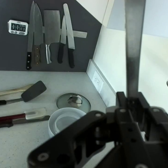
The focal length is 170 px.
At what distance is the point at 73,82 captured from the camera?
103.5 centimetres

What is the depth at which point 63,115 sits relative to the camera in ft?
2.358

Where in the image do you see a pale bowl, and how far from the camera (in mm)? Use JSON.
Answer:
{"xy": [68, 110], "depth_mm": 741}

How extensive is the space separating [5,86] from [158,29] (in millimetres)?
775

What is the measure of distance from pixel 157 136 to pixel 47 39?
3.021ft

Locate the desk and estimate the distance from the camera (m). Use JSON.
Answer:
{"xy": [4, 145], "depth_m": 0.628}

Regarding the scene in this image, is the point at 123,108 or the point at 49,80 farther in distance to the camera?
the point at 49,80

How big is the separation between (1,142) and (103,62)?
0.628 metres

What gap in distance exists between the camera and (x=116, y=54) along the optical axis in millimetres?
849

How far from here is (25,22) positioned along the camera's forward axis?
872 mm

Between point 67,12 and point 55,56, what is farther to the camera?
point 55,56

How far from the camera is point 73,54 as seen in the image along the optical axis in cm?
105.3

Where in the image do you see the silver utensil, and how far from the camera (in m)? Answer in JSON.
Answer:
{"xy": [134, 47], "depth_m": 0.119}

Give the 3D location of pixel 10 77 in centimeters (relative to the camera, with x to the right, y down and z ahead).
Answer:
(-39.1, -3.4, 94.3)

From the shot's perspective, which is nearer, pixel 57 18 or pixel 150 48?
pixel 150 48

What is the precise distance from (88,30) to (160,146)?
95.9 centimetres

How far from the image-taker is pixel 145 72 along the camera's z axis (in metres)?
0.668

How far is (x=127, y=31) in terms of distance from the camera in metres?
0.114

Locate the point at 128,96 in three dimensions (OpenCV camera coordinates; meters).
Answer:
(0.038, 0.011, 0.146)

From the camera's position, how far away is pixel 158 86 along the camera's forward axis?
1.974 ft
